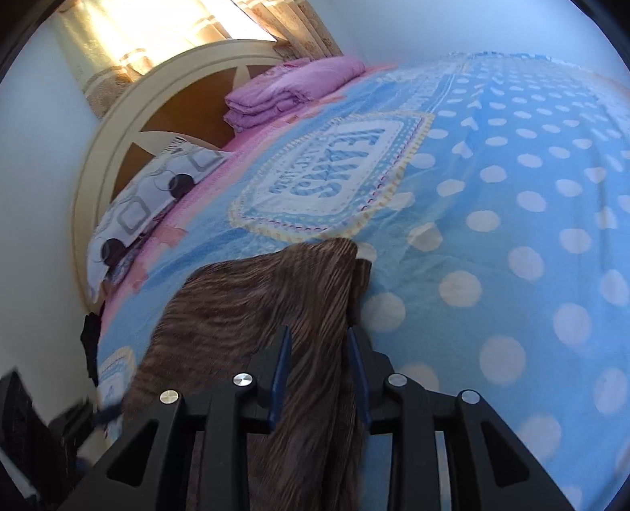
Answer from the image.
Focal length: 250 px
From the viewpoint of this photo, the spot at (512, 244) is 14.4 cm away.
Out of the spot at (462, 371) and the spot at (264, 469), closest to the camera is the spot at (264, 469).
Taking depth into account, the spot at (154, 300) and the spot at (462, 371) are 39.8 cm apart.
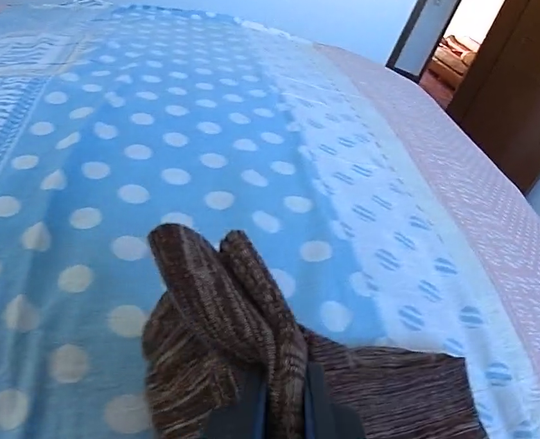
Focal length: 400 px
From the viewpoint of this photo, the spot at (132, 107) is 50.3 cm away.
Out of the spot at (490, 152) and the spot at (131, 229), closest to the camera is the spot at (131, 229).
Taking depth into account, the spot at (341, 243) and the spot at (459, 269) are 17.4 cm apart.
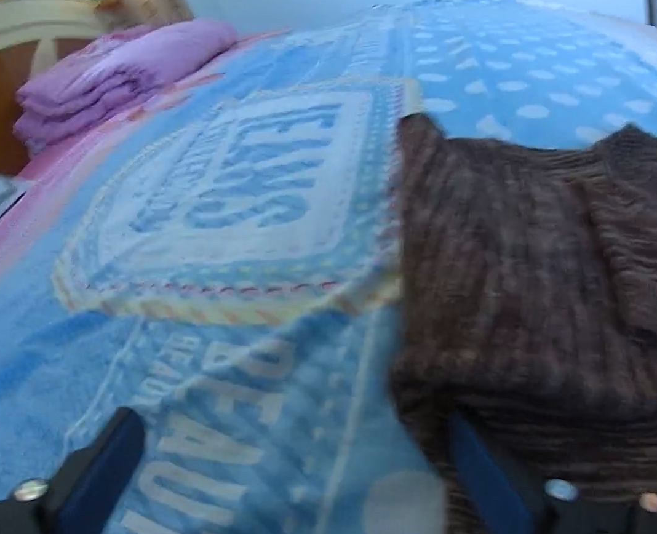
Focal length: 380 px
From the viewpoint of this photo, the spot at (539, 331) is 11.9 cm away.
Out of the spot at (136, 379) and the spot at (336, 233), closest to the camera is the spot at (136, 379).
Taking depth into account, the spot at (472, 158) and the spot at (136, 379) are 21.5 cm apart.
